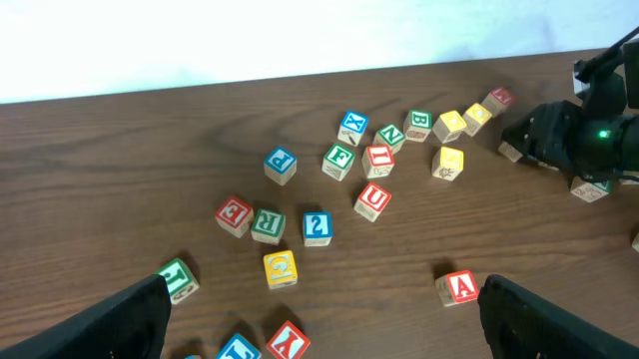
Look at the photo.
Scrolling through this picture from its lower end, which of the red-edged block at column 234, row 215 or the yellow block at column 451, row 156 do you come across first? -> the red-edged block
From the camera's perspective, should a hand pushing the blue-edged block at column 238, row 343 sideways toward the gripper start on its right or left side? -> left
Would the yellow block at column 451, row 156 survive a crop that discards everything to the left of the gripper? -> yes
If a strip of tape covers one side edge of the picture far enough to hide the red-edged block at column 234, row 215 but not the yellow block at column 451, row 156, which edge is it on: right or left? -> left
